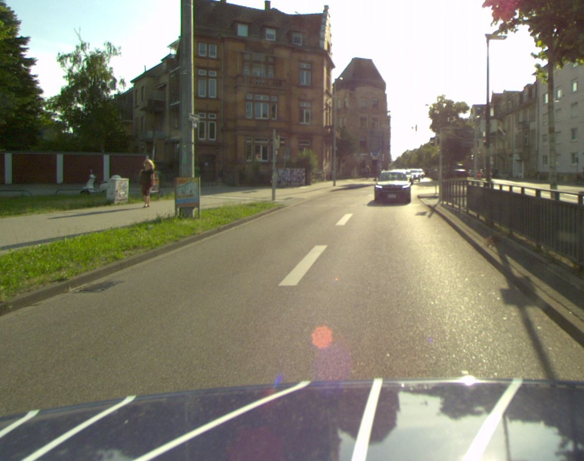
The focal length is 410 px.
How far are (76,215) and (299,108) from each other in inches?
1074

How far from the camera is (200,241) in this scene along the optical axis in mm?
10469

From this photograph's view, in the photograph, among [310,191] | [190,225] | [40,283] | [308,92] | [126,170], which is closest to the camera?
[40,283]

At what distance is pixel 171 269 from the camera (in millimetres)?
8153

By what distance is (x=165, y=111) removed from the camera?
52.7m

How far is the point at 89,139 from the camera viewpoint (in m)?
49.1

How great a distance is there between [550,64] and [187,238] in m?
8.34

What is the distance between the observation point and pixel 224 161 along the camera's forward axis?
37.5m

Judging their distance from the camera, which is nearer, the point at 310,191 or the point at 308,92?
the point at 310,191

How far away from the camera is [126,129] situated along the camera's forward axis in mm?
60142

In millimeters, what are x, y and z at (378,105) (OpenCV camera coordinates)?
(16713, -23847, 75408)

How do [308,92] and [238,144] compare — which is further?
[308,92]

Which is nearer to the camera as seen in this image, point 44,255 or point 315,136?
point 44,255

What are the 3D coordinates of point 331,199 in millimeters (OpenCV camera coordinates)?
(2345, -1719, 22822)

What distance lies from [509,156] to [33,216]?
225 ft

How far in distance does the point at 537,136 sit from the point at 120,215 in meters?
57.4

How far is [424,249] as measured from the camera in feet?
26.8

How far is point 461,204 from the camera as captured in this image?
12.1 m

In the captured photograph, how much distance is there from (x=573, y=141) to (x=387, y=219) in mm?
41958

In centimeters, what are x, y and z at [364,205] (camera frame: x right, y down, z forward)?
(348, -116, 1890)

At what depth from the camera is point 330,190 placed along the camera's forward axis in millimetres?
29098

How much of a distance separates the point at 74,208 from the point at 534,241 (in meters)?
14.9

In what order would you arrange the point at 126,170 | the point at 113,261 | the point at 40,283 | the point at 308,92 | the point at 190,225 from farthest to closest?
the point at 308,92 → the point at 126,170 → the point at 190,225 → the point at 113,261 → the point at 40,283
